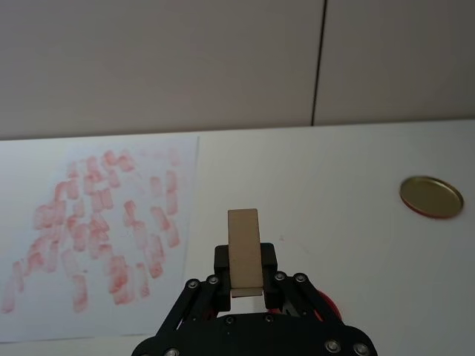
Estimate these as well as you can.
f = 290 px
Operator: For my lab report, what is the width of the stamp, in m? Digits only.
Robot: 0.018
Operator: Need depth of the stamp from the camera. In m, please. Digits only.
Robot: 0.165
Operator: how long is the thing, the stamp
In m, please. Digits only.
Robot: 0.049
